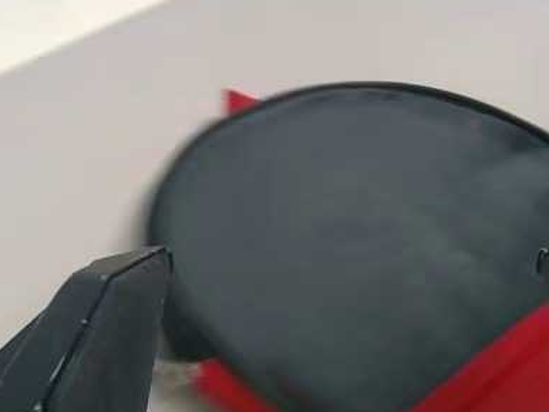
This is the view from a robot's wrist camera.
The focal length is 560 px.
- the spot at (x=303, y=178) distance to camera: 24.4 centimeters
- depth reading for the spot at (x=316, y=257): 21.1 centimeters
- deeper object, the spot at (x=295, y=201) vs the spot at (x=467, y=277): the spot at (x=295, y=201)
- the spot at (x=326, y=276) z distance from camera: 20.4 centimeters
